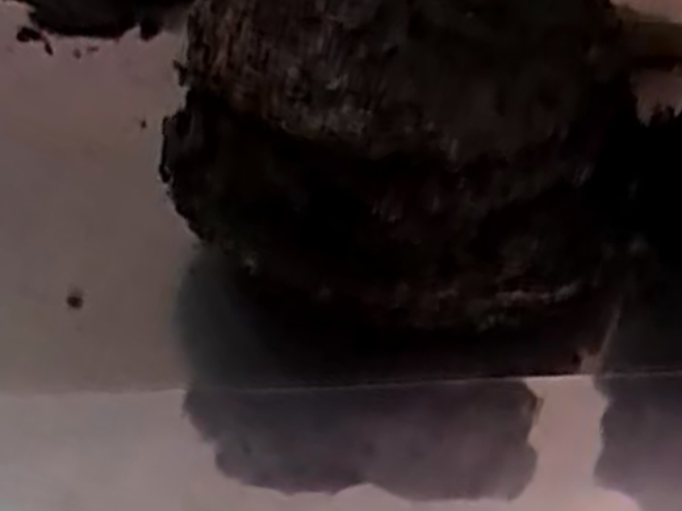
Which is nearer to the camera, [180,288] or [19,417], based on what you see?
[19,417]

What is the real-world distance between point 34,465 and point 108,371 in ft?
0.218

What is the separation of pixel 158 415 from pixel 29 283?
0.382 ft

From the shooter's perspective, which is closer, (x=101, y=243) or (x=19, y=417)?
(x=19, y=417)

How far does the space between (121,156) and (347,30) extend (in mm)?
195

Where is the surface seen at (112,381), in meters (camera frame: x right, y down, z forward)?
(-0.106, 0.059, 0.494)

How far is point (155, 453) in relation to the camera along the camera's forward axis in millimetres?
457

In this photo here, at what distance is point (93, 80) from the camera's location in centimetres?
68.6

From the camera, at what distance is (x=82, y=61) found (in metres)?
0.698

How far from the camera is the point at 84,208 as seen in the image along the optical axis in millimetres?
595

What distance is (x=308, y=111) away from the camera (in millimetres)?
447

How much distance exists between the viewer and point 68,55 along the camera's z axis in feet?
2.301

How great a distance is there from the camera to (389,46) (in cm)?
47.9

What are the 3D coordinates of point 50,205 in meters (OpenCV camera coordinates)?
(-0.160, -0.028, 0.590)

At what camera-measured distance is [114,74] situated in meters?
0.691

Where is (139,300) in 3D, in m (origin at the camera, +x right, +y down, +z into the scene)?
(-0.101, 0.022, 0.536)

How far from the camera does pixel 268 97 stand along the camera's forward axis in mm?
455

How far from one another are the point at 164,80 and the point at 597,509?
15.50 inches

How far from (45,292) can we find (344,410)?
16.8cm

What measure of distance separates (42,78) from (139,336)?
0.252 meters
